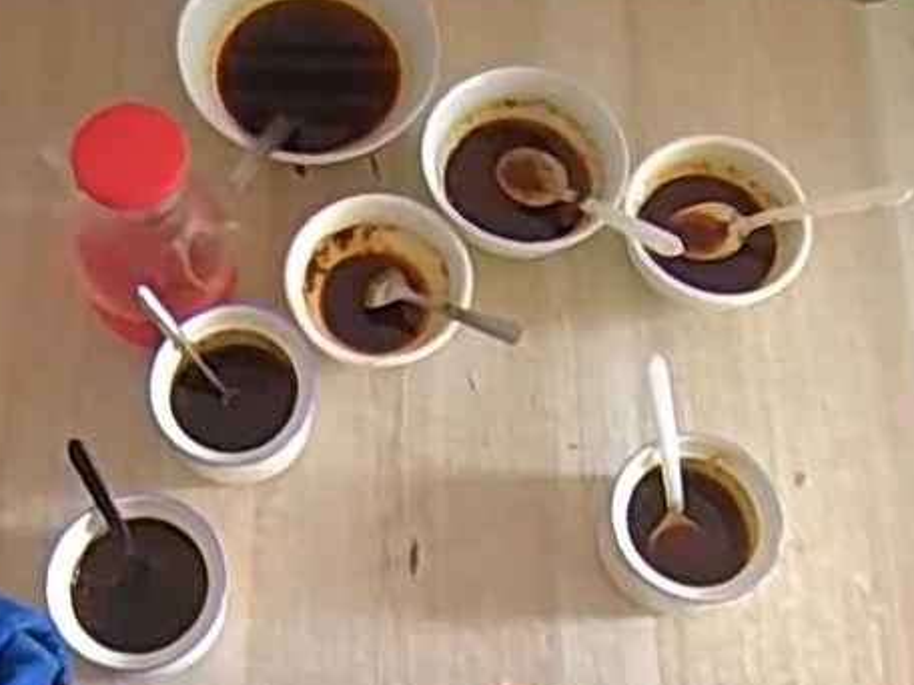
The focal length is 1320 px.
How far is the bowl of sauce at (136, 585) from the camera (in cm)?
65.9
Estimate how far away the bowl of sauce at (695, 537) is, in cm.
67.2
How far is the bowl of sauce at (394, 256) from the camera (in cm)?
72.3
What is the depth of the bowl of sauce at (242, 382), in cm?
69.3
